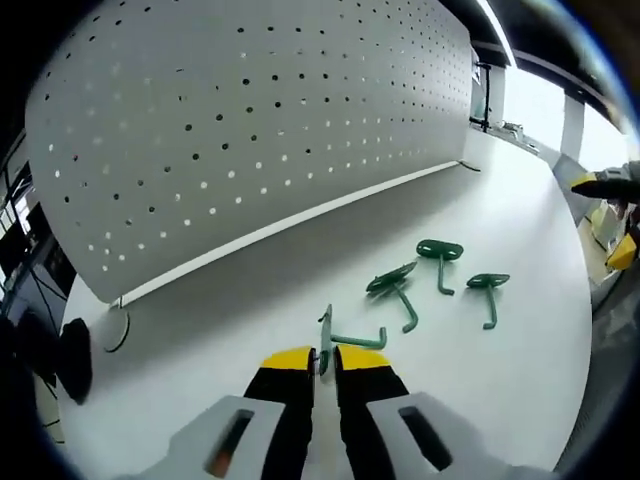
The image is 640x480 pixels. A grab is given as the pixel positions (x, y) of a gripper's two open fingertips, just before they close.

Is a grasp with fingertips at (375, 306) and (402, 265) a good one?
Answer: No

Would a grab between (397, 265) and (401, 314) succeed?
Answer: Yes

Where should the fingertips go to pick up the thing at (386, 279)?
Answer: [[390, 262], [390, 311]]

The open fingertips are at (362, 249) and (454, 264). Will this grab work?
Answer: No

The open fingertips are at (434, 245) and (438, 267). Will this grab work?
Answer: Yes

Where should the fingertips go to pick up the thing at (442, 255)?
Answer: [[405, 249], [467, 264]]

